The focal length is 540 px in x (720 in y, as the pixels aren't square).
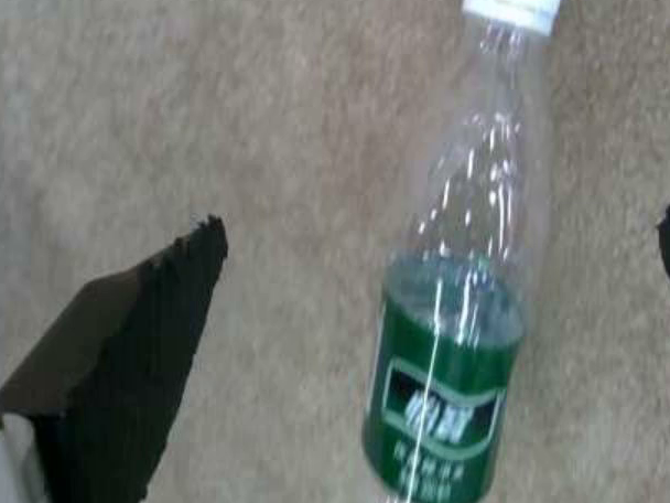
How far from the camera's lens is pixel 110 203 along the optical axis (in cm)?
33.5

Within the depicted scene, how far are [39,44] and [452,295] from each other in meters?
0.269

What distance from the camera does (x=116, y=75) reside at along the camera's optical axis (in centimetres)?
30.6

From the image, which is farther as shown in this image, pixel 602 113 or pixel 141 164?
pixel 141 164

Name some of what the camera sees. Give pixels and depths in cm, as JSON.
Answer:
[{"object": "bottle", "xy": [457, 282], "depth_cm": 19.0}]

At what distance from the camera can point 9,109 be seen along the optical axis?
35.1 centimetres

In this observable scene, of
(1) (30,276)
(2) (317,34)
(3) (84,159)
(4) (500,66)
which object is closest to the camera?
(4) (500,66)

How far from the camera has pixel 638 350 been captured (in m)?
0.218

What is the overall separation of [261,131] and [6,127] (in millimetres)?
186

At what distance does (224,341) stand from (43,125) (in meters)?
0.146

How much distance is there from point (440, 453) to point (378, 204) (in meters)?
0.095

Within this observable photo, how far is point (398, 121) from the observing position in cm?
23.9

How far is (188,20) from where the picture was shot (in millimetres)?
275

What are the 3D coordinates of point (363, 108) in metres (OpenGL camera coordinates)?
(0.014, 0.049, -0.245)

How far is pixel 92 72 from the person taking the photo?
0.313 metres

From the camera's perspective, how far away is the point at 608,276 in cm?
21.6

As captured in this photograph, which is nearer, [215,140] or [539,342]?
[539,342]

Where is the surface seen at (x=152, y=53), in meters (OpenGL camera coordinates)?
(-0.093, 0.077, -0.291)
